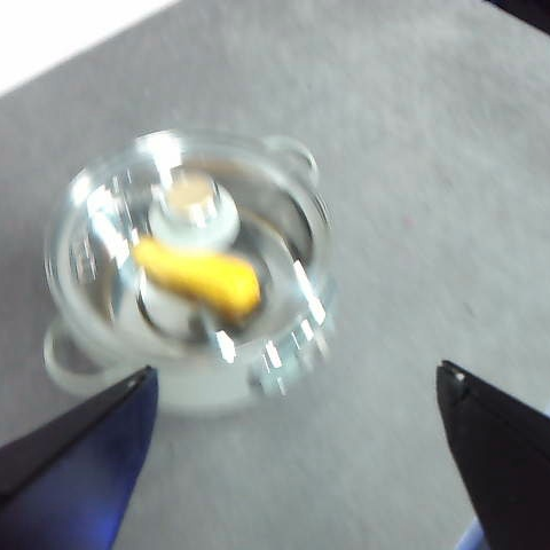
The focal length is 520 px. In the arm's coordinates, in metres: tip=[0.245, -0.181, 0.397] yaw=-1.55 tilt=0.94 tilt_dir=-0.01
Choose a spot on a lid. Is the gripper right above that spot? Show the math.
Lid: pixel (95, 228)
Spot straight below the gripper: (283, 548)
Gap right in the picture ≈ -0.168 m
Gap up in the picture ≈ 0.236 m
Picture right, in the arm's axes = (cos(yaw), sin(yaw)) = (cos(-1.55), sin(-1.55)) = (0.021, -1.000)
Picture up, in the arm's axes = (-sin(yaw), cos(yaw)) = (1.000, 0.021)
Move = gap right · picture right + gap up · picture up = -0.168 · (0.021, -1.000) + 0.236 · (1.000, 0.021) = (0.232, 0.173) m
Target = tip + move = (0.245, -0.181) + (0.232, 0.173) = (0.477, -0.008) m
Length of the move = √(0.232² + 0.173²) = 0.289 m
Lined up (within 0.02 m)? 0.289 ≥ 0.02, so no
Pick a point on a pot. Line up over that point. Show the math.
Pot: pixel (196, 390)
Spot straight below the gripper: (283, 548)
Gap right in the picture ≈ -0.075 m
Gap up in the picture ≈ 0.109 m
Picture right, in the arm's axes = (cos(yaw), sin(yaw)) = (cos(-1.55), sin(-1.55)) = (0.021, -1.000)
Picture up, in the arm's axes = (-sin(yaw), cos(yaw)) = (1.000, 0.021)
Move = gap right · picture right + gap up · picture up = -0.075 · (0.021, -1.000) + 0.109 · (1.000, 0.021) = (0.107, 0.077) m
Target = tip + move = (0.245, -0.181) + (0.107, 0.077) = (0.352, -0.104) m
Length of the move = √(0.107² + 0.077²) = 0.132 m
Lined up before the move (within 0.02 m)? 0.132 ≥ 0.02, so no
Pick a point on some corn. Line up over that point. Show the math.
Corn: pixel (203, 275)
Spot straight below the gripper: (283, 548)
Gap right in the picture ≈ -0.079 m
Gap up in the picture ≈ 0.217 m
Picture right, in the arm's axes = (cos(yaw), sin(yaw)) = (cos(-1.55), sin(-1.55)) = (0.021, -1.000)
Picture up, in the arm's axes = (-sin(yaw), cos(yaw)) = (1.000, 0.021)
Move = gap right · picture right + gap up · picture up = -0.079 · (0.021, -1.000) + 0.217 · (1.000, 0.021) = (0.215, 0.084) m
Target = tip + move = (0.245, -0.181) + (0.215, 0.084) = (0.460, -0.097) m
Length of the move = √(0.215² + 0.084²) = 0.231 m
Lined up before the move (within 0.02 m)? 0.231 ≥ 0.02, so no
